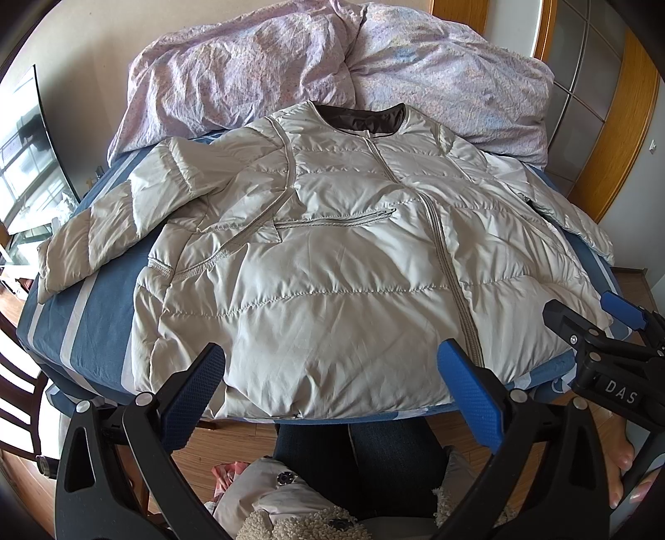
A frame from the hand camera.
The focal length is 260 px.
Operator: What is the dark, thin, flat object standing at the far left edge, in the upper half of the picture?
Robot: It looks like a flat screen, such as a television or monitor, with light reflecting off it.
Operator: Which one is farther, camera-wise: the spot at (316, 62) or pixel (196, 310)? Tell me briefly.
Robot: The spot at (316, 62), I'd say.
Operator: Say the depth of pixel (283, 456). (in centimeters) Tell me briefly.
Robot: About 30.2cm from the camera.
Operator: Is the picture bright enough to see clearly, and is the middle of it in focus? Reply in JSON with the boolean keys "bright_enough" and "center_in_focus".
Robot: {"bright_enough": true, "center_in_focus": true}
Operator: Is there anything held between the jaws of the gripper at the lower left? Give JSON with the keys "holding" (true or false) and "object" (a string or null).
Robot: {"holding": false, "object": null}
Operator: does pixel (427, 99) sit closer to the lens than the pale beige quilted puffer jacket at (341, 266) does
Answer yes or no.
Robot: No
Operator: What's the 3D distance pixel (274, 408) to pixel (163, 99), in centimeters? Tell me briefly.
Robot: Around 63.3cm, point to point.
